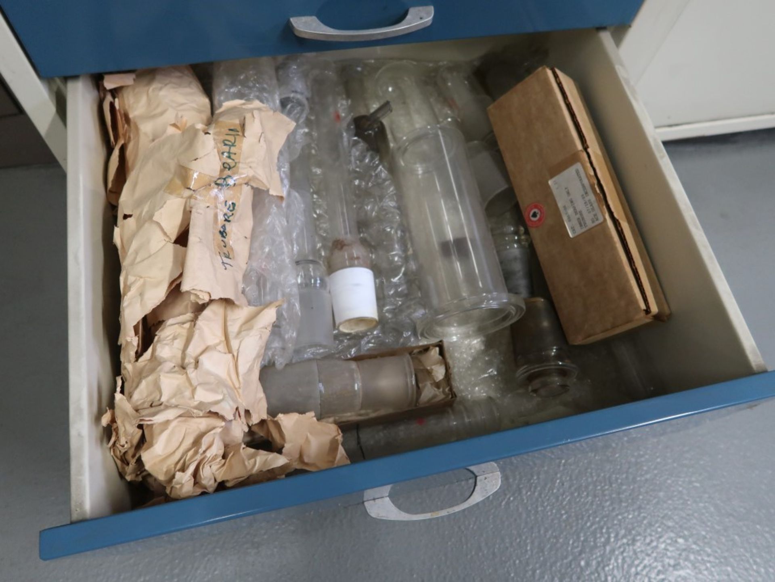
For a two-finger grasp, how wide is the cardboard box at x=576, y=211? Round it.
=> 10 cm
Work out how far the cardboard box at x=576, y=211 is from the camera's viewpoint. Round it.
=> 71 cm
